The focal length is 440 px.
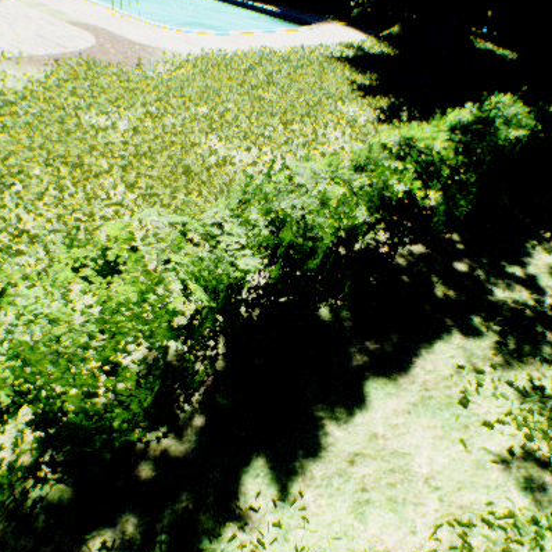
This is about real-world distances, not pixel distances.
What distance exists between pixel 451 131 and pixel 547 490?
593 centimetres

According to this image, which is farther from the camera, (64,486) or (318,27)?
(318,27)

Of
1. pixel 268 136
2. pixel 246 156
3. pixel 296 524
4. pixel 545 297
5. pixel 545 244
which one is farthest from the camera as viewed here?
pixel 268 136

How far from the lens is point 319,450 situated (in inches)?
165

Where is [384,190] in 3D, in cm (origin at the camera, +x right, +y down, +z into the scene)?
(133, -102, 557)

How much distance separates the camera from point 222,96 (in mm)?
13028

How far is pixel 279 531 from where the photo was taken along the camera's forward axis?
11.4ft

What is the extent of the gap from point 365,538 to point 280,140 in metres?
9.29

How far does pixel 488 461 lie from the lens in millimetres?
4266

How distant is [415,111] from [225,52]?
7.76 metres

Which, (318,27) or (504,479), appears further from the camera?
(318,27)

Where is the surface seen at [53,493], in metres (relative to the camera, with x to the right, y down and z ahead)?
(-1.90, 1.86, 3.59)

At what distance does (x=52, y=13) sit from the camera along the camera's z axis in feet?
63.7

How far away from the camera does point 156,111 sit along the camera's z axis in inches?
454

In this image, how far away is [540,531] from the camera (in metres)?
3.53

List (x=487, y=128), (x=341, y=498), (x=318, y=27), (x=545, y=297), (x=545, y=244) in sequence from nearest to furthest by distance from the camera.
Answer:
(x=341, y=498), (x=545, y=297), (x=487, y=128), (x=545, y=244), (x=318, y=27)

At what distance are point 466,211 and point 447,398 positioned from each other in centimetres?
416

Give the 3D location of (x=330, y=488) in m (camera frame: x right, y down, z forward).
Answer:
(0.49, 1.92, 3.85)

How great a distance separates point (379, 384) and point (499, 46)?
94.1 ft

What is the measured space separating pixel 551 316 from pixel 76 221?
7314 millimetres

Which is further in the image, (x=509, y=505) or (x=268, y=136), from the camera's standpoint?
(x=268, y=136)

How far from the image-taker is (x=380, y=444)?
14.2 feet

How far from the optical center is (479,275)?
7169 millimetres
